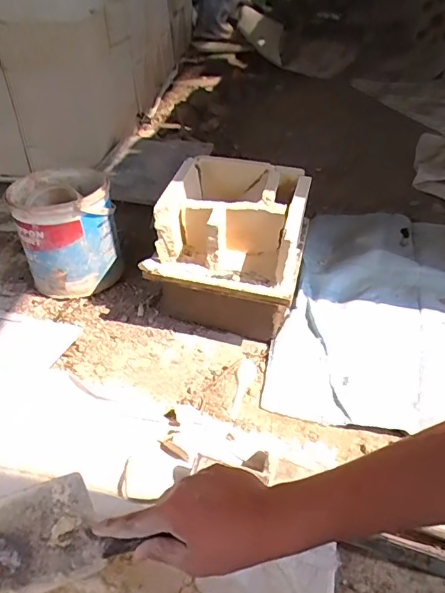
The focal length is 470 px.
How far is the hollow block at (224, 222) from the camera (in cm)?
78.2
